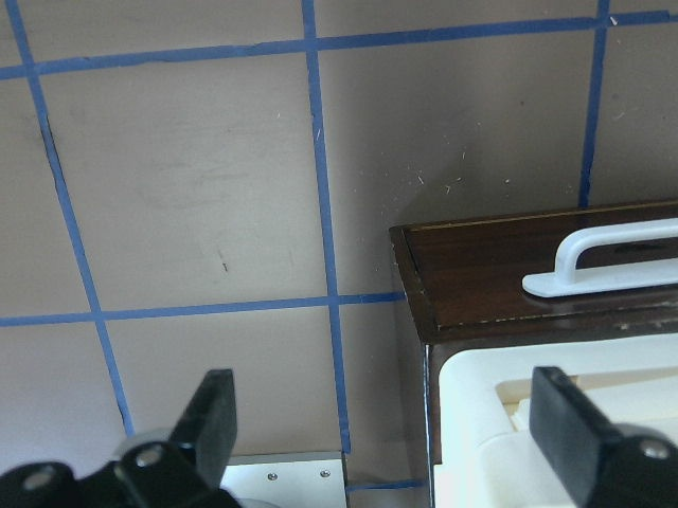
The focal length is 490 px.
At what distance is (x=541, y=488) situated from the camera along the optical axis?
17.9cm

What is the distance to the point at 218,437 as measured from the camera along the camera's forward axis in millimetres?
116

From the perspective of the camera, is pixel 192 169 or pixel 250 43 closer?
pixel 250 43

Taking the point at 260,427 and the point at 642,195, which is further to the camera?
the point at 260,427

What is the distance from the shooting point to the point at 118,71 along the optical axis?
1.366 ft

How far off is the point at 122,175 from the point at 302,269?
0.608 feet

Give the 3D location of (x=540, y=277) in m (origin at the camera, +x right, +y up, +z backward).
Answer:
(0.126, -0.014, -0.312)

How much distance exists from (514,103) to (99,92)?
0.358m

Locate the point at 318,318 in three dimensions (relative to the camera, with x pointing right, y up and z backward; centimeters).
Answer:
(-2.3, -6.3, -49.3)

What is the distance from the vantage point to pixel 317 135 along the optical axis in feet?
1.424

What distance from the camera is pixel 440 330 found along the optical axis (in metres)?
0.282

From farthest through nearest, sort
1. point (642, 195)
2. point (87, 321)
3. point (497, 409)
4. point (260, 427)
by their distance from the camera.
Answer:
point (260, 427), point (87, 321), point (642, 195), point (497, 409)

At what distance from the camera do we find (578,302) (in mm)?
292

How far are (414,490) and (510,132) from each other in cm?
37.7

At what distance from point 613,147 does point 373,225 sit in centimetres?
22.5

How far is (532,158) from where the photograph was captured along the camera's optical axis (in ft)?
1.446

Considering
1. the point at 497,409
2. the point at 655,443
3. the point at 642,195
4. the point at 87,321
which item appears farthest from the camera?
the point at 87,321

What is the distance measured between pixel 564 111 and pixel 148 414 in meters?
0.511

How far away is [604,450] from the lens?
3.90 inches

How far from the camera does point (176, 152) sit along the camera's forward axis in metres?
0.439

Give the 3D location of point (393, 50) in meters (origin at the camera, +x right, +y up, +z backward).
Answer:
(0.043, 0.172, -0.411)

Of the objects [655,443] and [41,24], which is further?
[41,24]

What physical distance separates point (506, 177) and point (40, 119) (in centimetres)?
41.7
